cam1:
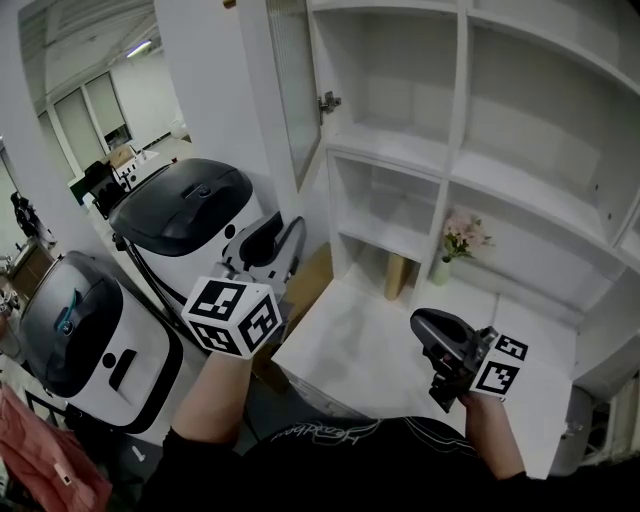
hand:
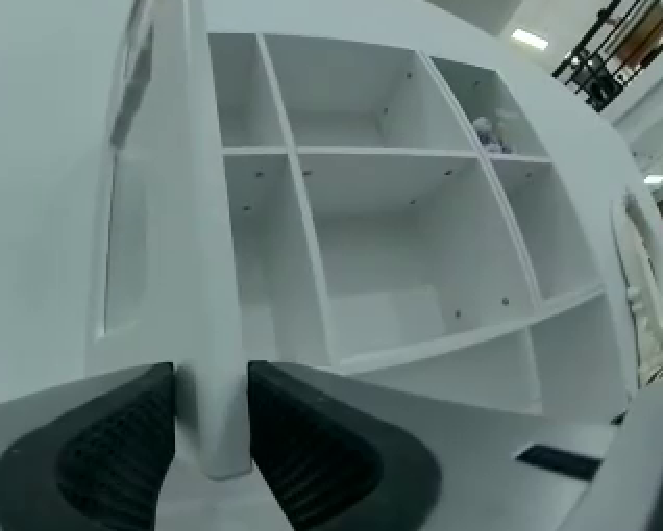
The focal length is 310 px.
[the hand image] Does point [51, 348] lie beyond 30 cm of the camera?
Yep.
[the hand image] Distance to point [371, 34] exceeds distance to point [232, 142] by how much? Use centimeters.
45.7 cm.
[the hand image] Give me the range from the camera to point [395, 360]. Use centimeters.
43.8 cm.
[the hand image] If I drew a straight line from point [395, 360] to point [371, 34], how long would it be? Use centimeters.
126.7 cm.
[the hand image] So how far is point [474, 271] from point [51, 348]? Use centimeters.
86.9 cm.
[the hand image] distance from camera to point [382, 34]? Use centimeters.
116.3 cm.
